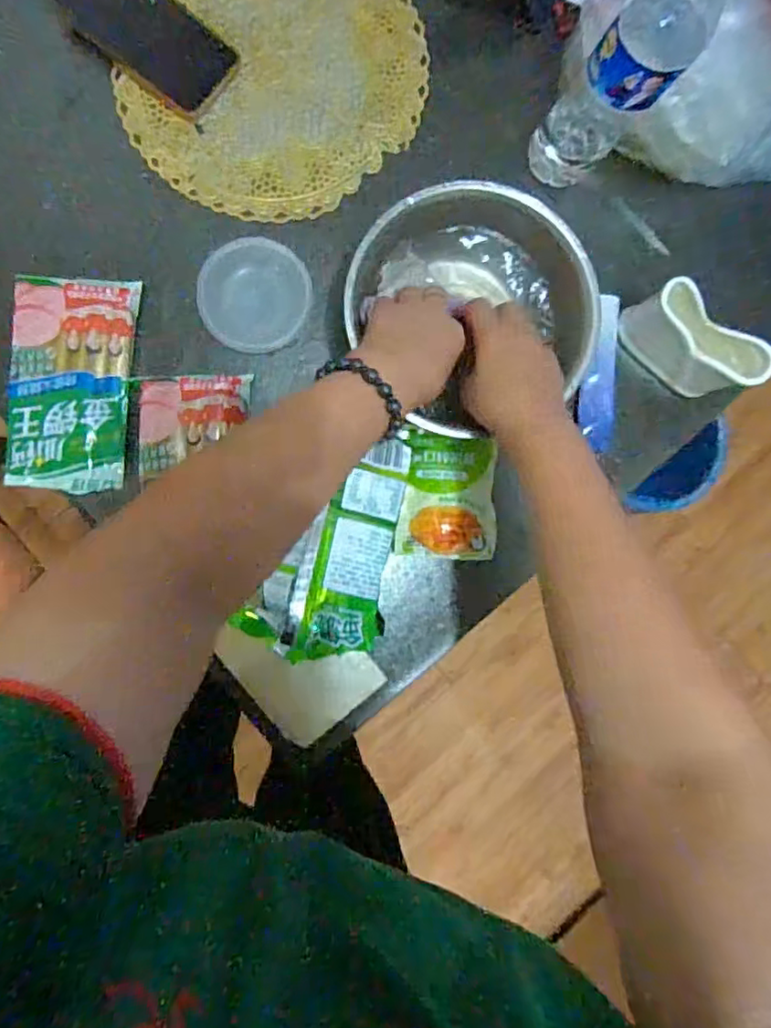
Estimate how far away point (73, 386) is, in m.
0.50
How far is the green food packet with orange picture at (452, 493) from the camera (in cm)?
54.6
